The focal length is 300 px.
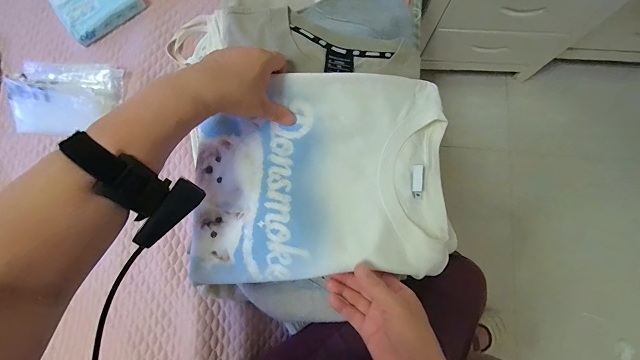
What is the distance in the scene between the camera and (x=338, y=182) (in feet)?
1.23

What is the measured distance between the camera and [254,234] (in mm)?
359

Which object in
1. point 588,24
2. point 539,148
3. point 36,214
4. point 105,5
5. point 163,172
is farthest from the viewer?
point 539,148

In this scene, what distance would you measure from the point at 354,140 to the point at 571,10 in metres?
0.87

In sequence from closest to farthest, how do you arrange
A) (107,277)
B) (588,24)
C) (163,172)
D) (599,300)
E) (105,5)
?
(163,172), (107,277), (105,5), (588,24), (599,300)

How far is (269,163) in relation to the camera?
0.37 meters

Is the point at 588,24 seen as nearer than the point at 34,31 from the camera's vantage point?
No

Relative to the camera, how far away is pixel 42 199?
213 millimetres

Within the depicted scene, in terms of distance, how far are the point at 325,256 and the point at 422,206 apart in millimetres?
152

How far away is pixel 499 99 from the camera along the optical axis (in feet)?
3.70

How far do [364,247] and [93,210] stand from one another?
0.26 m

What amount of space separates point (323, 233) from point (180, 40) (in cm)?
44.4

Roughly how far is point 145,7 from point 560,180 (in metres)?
1.33

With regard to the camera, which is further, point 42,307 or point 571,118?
point 571,118

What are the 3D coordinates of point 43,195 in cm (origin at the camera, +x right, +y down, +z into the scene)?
(-19.5, 1.1, 21.4)

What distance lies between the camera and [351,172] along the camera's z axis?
15.01 inches

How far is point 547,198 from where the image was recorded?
1105 mm

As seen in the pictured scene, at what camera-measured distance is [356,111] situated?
395 millimetres

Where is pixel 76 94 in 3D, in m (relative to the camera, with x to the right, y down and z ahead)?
(-0.401, -0.141, 0.499)

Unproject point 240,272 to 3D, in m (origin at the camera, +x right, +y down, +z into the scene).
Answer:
(-0.095, 0.111, 0.361)

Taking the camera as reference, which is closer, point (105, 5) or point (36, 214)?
point (36, 214)

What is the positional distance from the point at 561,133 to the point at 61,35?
4.894 ft

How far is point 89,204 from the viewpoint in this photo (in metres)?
0.23
